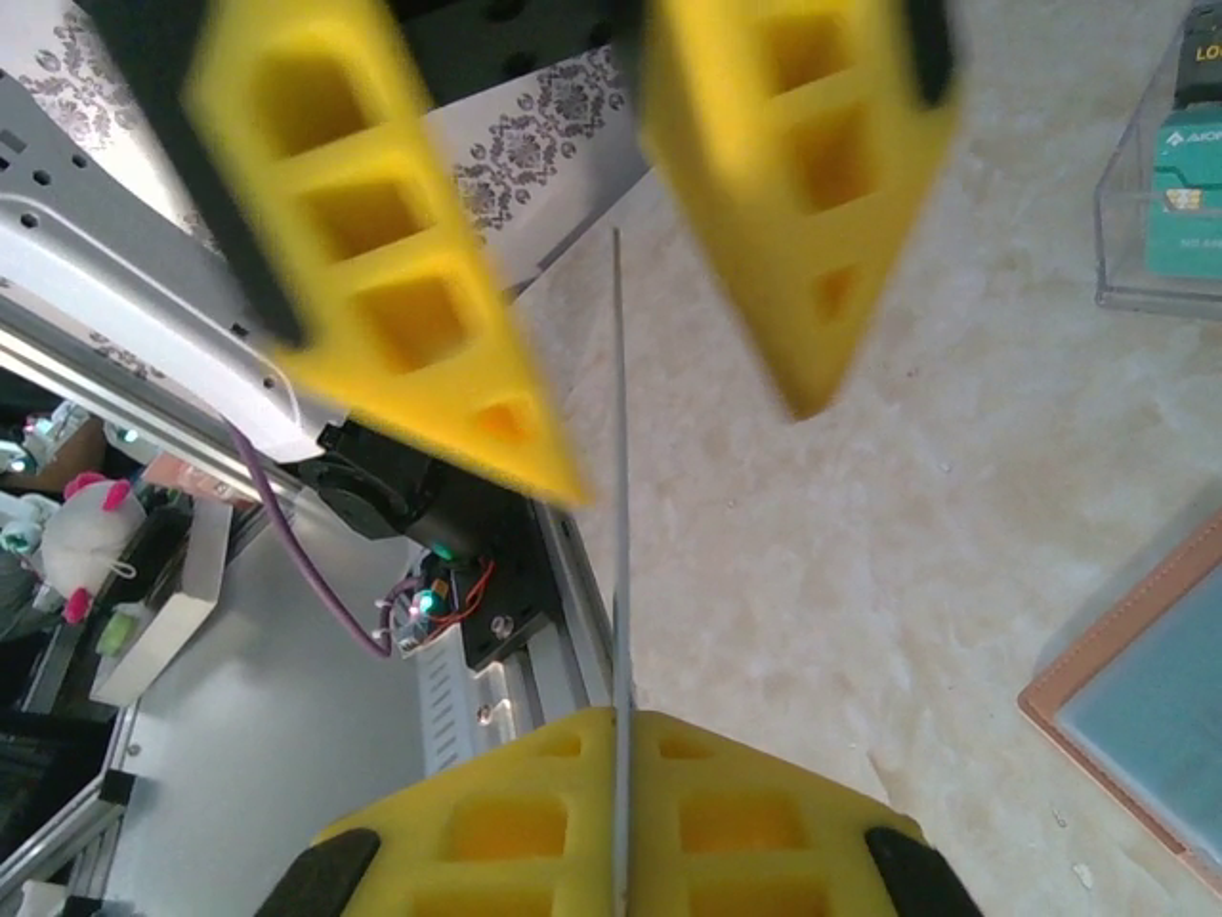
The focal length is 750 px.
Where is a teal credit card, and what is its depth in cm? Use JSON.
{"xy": [1186, 186], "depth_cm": 26.7}
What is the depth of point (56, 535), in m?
0.737
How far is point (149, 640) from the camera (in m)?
0.746
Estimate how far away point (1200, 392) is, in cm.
26.4
